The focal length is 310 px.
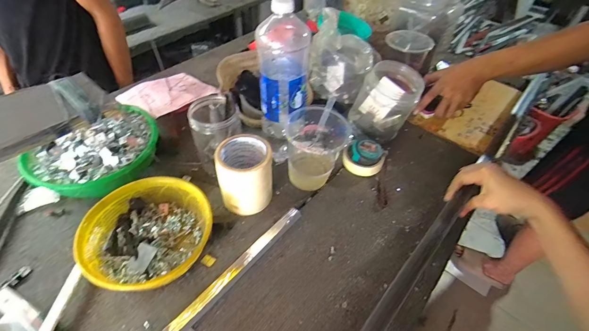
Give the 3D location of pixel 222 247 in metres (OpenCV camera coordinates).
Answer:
(-0.123, 0.140, 0.530)

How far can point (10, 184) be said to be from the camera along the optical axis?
0.610m

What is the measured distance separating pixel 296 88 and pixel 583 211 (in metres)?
1.232

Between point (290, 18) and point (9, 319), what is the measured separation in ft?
1.947

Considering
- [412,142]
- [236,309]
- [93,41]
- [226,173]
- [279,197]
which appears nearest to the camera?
[236,309]

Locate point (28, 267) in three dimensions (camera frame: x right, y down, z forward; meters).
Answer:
(-0.428, 0.164, 0.498)

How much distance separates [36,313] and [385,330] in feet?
1.655

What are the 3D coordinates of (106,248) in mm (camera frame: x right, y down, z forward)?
(-298, 132, 491)

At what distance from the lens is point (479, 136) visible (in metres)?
0.774

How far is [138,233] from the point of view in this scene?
506mm

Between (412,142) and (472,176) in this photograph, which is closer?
(472,176)

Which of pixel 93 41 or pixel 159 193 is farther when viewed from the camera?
pixel 93 41

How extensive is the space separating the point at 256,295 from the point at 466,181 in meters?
0.386

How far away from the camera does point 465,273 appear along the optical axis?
5.741 ft

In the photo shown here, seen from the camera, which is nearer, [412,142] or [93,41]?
[412,142]

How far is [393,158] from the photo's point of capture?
68.5 centimetres

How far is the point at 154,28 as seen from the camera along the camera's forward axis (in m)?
1.514

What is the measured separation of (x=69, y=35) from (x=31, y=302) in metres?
0.701

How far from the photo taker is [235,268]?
502 mm

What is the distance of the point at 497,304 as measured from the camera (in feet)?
5.326

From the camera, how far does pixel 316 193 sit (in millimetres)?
619

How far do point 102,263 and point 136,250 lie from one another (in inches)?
2.12

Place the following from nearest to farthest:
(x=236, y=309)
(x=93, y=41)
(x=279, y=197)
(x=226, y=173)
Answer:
(x=236, y=309)
(x=226, y=173)
(x=279, y=197)
(x=93, y=41)
